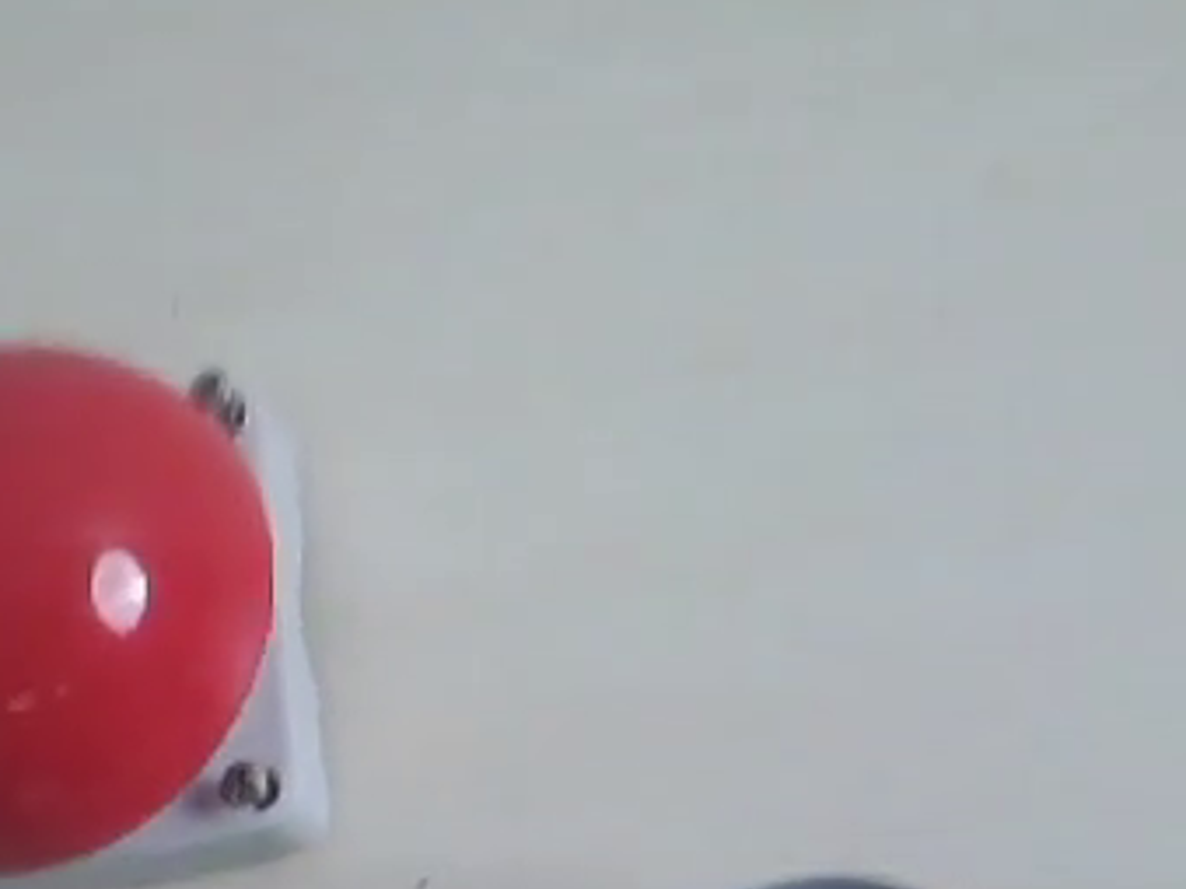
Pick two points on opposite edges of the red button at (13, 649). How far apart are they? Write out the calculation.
Physical span ~ 8.4 cm
Endpoints: (13, 348), (13, 869)
Span in the image = 869 - 348 = 521 px
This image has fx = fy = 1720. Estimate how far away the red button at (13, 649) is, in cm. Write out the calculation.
Depth = focal length * physical span / span in the image = 1720 * 8.4 / 521 = 27.7 cm
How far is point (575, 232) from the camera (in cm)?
34.8
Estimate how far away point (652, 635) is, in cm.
31.9
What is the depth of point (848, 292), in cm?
33.4
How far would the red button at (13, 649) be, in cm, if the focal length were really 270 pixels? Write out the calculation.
Depth = focal length * physical span / span in the image = 270 * 8.4 / 521 = 4.4 cm
